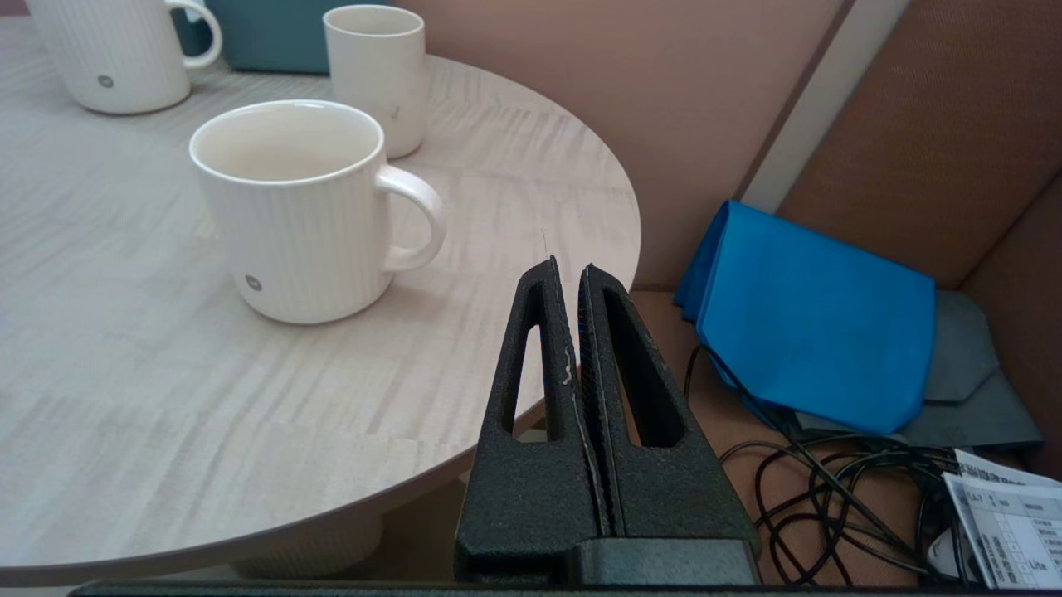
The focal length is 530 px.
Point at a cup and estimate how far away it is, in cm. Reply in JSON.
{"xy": [299, 212], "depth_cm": 22.9}
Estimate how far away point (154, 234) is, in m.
0.31
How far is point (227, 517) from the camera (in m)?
0.20
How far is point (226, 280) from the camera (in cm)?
28.8
